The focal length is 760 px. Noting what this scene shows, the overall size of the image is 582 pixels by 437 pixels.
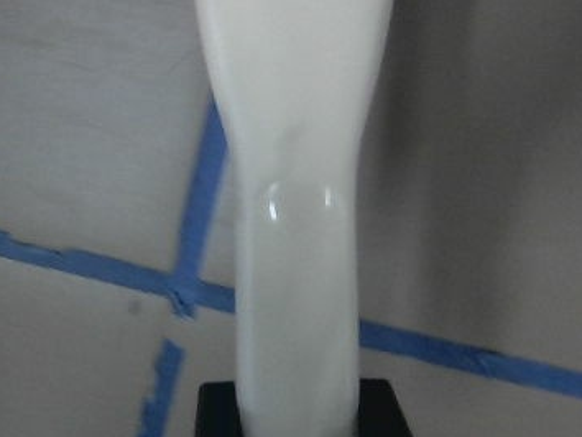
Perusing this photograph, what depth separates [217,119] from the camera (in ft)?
0.883

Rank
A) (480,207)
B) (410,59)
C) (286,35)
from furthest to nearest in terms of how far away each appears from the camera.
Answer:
(480,207) > (410,59) > (286,35)

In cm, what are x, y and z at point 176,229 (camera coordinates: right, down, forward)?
(-4.3, 0.4, 28.8)

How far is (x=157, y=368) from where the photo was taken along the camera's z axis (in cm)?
31.5

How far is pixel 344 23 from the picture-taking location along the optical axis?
0.153m

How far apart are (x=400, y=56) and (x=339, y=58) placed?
11.1cm

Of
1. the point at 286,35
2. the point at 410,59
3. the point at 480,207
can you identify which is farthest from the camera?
the point at 480,207

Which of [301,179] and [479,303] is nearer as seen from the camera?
[301,179]

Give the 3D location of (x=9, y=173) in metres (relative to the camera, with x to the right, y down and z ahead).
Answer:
(-0.105, -0.017, 0.279)

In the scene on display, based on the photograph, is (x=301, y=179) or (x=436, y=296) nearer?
(x=301, y=179)

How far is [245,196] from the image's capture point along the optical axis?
6.19 inches

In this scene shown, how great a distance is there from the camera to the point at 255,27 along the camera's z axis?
150 millimetres

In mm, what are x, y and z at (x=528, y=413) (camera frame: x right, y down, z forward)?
(91, 74, 308)

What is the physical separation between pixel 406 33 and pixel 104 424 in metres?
0.204

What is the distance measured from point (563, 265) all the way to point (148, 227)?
0.500ft

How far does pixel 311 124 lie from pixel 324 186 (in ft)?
0.042

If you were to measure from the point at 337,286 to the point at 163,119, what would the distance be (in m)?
0.136

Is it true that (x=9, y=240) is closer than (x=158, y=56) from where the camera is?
No

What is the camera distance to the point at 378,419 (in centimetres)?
14.6

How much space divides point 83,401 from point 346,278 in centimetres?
20.4

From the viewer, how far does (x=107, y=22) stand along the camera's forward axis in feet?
0.836

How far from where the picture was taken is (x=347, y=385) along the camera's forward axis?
156mm

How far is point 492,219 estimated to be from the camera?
0.282 meters
